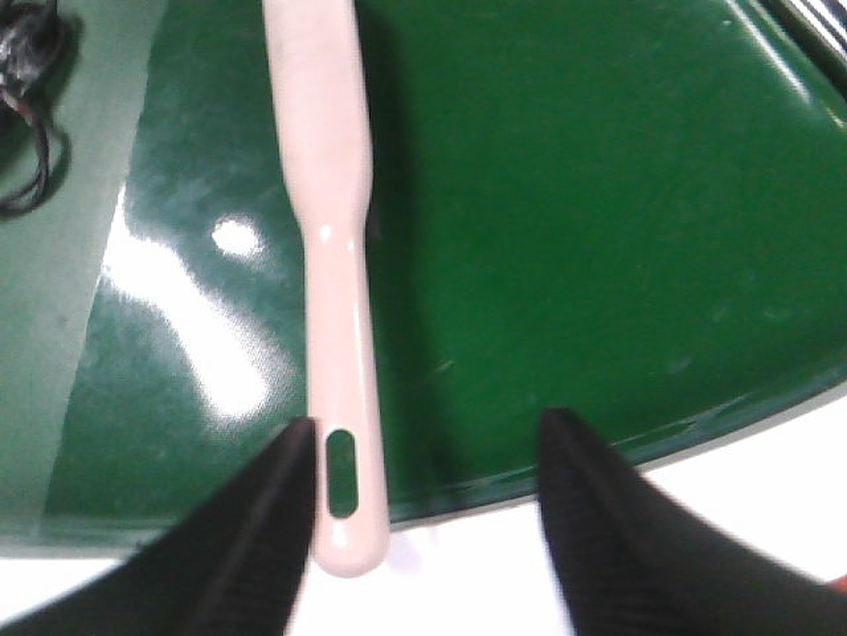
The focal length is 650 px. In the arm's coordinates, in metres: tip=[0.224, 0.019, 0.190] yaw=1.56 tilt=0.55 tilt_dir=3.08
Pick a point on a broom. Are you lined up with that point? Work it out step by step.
Broom: at (327, 174)
Going straight down, the gripper lands at: (405, 431)
Gap right in the picture ≈ -0.034 m
Gap up in the picture ≈ 0.105 m
Picture right, in the arm's axes = (cos(yaw), sin(yaw)) = (cos(1.56), sin(1.56)) = (0.011, 1.000)
Picture up, in the arm's axes = (-sin(yaw), cos(yaw)) = (-1.000, 0.011)
Move = gap right × picture right + gap up × picture up = -0.034 × (0.011, 1.000) + 0.105 × (-1.000, 0.011) = (-0.105, -0.033) m
Target = tip + move = (0.224, 0.019) + (-0.105, -0.033) = (0.119, -0.014) m
Distance to move = √((-0.105)² + (-0.033)²) = 0.110 m
Lined up (within 0.02 m)? 0.110 ≥ 0.02, so no
